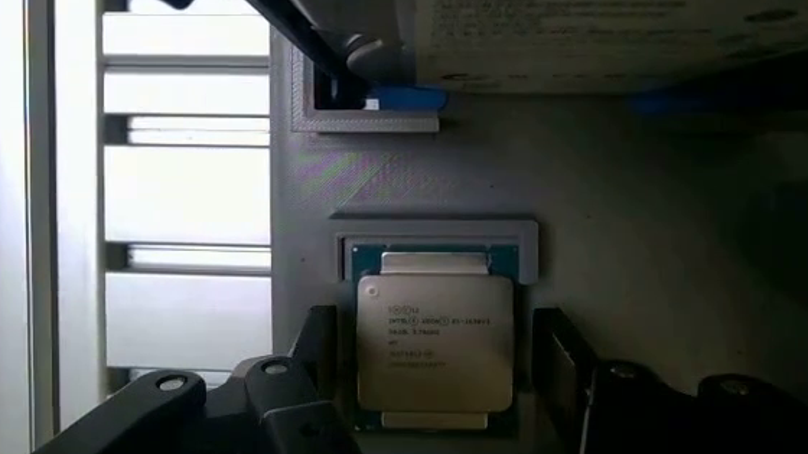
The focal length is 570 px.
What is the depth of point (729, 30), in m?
0.072
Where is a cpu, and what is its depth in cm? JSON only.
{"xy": [436, 343], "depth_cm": 14.9}
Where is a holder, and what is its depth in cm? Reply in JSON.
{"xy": [435, 229], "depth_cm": 15.3}
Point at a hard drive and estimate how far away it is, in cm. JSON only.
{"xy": [622, 9], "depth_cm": 6.2}
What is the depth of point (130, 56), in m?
0.172
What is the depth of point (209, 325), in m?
0.173
